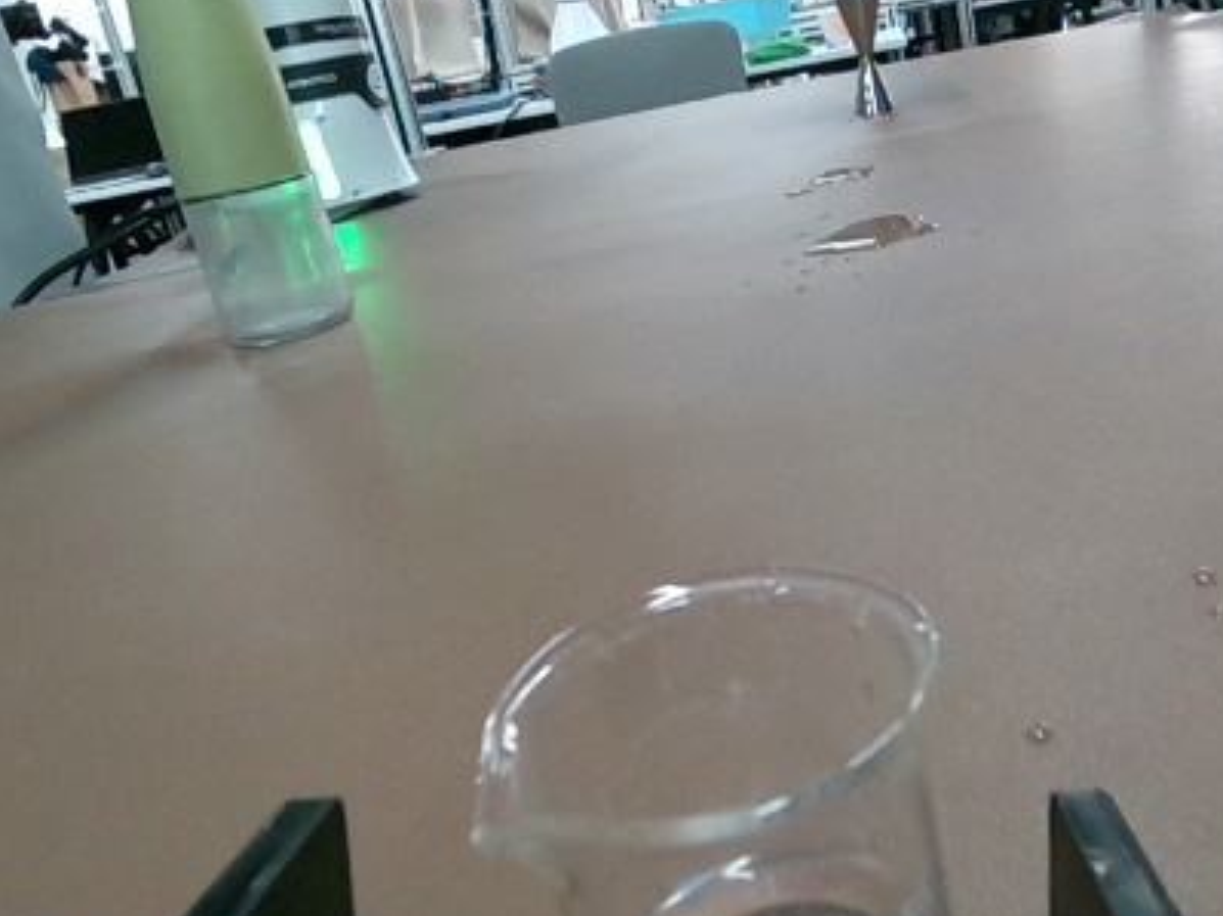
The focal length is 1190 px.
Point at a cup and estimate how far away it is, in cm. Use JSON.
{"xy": [703, 770], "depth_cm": 21.5}
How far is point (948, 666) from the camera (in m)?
0.233
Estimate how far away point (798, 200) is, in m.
0.782
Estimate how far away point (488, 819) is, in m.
0.209
